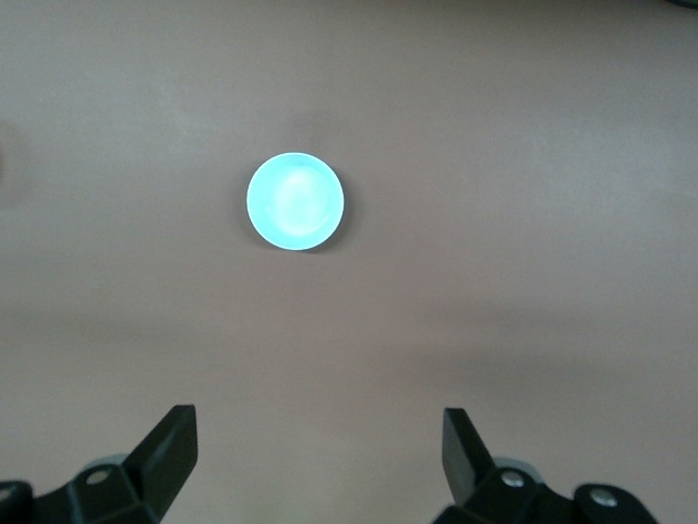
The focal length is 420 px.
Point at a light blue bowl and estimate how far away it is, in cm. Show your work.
Location: (295, 191)
Edges: (247, 201), (343, 201)
Size in the image = 343 - 247 = 96 px
True size ≈ 12.1 cm
Depth = focal length × true size / size in the image = 420 × 12.1 / 96 = 52.9 cm
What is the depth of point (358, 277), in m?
0.583
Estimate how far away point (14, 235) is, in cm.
57.1
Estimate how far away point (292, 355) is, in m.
0.600
